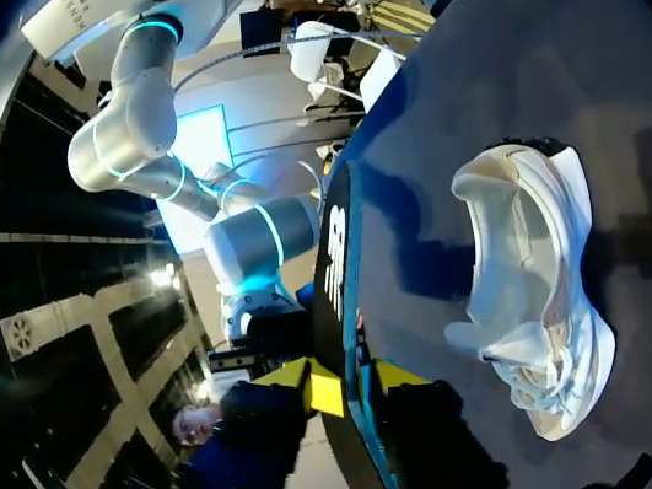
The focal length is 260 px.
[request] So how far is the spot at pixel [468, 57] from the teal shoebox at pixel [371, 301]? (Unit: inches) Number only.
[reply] no teal shoebox in this image
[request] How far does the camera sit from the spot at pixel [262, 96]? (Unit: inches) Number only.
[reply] 81.2
